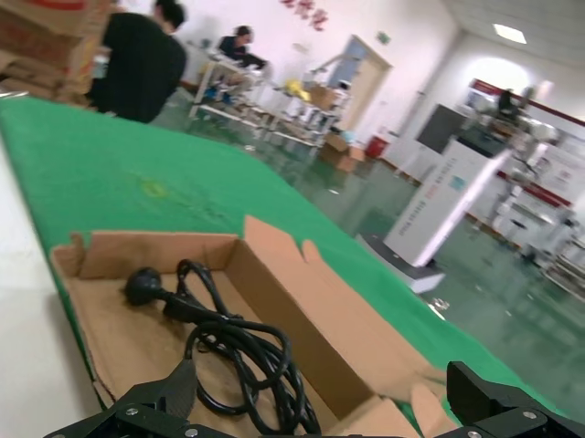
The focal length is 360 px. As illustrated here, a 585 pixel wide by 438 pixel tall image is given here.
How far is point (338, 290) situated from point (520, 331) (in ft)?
11.02

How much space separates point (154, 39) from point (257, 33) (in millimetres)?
3710

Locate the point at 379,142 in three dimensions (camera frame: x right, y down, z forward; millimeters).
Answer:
(1660, -1529, 6969)

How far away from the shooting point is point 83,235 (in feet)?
1.05

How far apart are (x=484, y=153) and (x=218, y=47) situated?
3.91 m

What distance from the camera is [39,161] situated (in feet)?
1.57

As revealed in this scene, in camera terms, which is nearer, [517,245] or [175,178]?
[175,178]

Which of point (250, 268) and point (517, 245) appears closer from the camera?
point (250, 268)

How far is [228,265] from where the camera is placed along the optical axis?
1.500ft

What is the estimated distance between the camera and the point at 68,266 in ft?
1.02

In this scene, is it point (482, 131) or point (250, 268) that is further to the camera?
point (482, 131)

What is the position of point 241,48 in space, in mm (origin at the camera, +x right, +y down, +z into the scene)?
(-718, -2354, 4854)

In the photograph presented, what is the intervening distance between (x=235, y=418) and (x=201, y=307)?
97 mm

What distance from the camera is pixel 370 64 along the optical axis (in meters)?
6.17

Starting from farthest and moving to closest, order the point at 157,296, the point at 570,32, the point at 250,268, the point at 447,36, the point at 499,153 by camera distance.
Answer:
1. the point at 447,36
2. the point at 570,32
3. the point at 499,153
4. the point at 250,268
5. the point at 157,296

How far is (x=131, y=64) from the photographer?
186.4cm

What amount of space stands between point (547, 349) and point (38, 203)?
382.5 centimetres

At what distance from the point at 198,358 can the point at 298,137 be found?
563.9cm

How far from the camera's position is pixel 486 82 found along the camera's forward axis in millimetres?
6165

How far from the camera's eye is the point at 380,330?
20.41 inches

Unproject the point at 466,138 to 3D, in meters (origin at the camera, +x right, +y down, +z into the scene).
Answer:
(1.094, -0.528, 2.262)

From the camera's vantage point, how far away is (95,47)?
5.494ft

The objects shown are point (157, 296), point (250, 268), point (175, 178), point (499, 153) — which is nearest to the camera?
point (157, 296)
